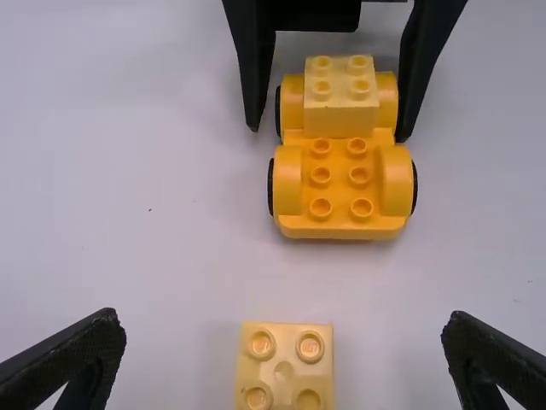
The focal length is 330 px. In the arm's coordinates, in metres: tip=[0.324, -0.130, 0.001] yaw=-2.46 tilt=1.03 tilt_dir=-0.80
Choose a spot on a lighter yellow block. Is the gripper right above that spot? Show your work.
Lighter yellow block: at (285, 360)
Spot straight below the gripper: (289, 341)
Offset right in the image ≈ -0.001 m
Offset up in the image ≈ -0.006 m
Image right, in the arm's axes = (cos(yaw), sin(yaw)) = (cos(-2.46), sin(-2.46)) = (-0.777, -0.630)
Image up, in the arm's axes = (-sin(yaw), cos(yaw)) = (0.630, -0.777)
Move = offset right * image right + offset up * image up = -0.001 * (-0.777, -0.630) + (-0.006) * (0.630, -0.777) = (-0.003, 0.005) m
New position = tip + move = (0.324, -0.130) + (-0.003, 0.005) = (0.321, -0.125) m
Length of the move = sqrt((-0.003)^2 + 0.005^2) = 0.006 m
Lined up (within 0.02 m)? 0.006 < 0.02, so yes
